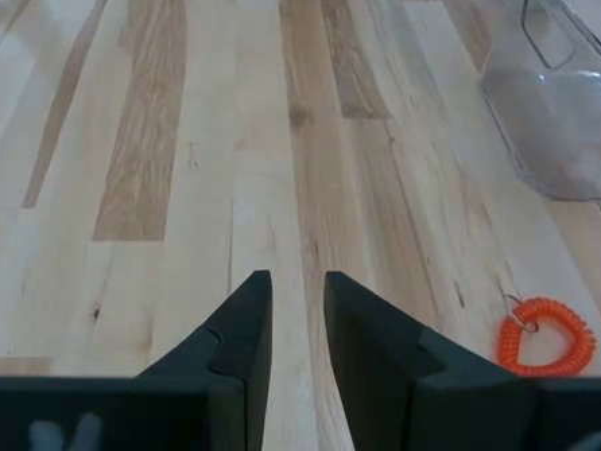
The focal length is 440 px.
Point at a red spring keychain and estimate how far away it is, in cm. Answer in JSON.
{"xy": [538, 308], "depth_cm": 25.1}
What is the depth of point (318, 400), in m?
0.22
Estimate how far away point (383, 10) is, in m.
0.45
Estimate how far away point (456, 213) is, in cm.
29.7
